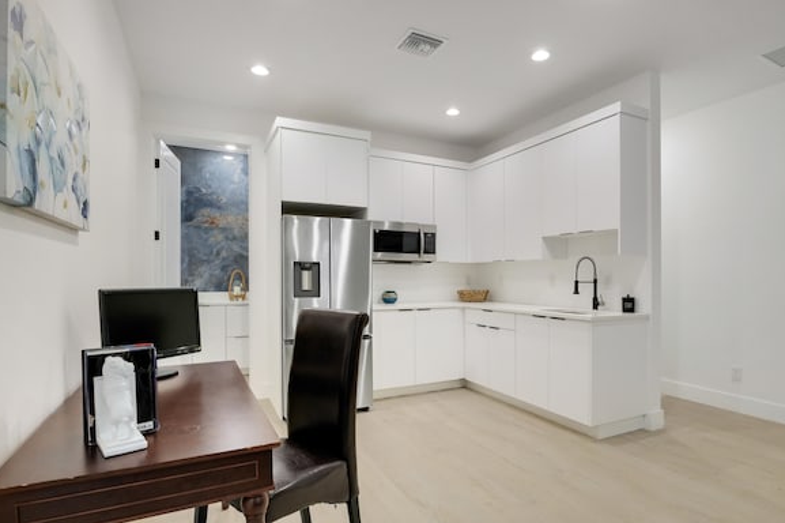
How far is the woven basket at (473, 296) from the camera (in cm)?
519.5
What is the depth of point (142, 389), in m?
1.297
